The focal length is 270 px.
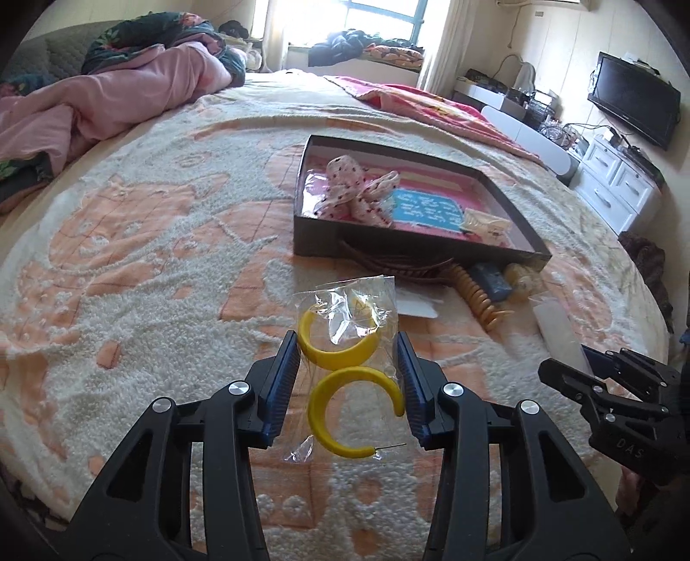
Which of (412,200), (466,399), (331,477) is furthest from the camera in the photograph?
(412,200)

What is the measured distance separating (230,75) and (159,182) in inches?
35.96

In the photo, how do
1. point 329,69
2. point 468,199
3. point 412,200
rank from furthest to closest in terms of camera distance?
point 329,69 → point 468,199 → point 412,200

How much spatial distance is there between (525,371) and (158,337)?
28.2 cm

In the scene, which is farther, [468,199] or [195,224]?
[468,199]

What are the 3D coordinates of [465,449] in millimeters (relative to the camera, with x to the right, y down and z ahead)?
(30, 43, 50)

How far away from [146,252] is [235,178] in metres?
0.161

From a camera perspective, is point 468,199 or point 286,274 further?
point 468,199

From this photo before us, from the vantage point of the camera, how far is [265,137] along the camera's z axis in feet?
1.424

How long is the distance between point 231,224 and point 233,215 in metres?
0.015

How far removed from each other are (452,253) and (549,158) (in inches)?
72.66

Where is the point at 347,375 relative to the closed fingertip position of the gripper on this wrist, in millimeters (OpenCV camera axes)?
(2, 2, -37)

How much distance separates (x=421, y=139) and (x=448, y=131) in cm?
25.3

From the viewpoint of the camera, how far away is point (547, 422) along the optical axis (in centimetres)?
5.2

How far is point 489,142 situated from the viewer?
0.759 meters

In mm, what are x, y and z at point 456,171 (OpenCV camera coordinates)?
(193, -178, 403)

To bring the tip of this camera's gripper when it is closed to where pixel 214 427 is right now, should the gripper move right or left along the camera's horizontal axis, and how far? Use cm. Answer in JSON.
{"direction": "left", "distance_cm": 3.5}

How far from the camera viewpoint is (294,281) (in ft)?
0.667

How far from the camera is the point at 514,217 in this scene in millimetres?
324

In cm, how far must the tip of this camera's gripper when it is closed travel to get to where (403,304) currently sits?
7.4

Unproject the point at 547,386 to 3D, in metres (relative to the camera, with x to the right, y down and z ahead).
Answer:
(0.175, 0.096, 0.164)

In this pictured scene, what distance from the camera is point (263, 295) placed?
7.36 inches

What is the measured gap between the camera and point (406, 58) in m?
2.037

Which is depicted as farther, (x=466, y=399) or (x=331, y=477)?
(x=331, y=477)

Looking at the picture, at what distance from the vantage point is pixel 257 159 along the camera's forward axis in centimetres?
36.0

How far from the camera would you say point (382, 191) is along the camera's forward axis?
276 mm

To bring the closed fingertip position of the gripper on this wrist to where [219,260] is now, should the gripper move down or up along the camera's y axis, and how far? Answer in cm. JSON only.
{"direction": "up", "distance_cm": 4.7}
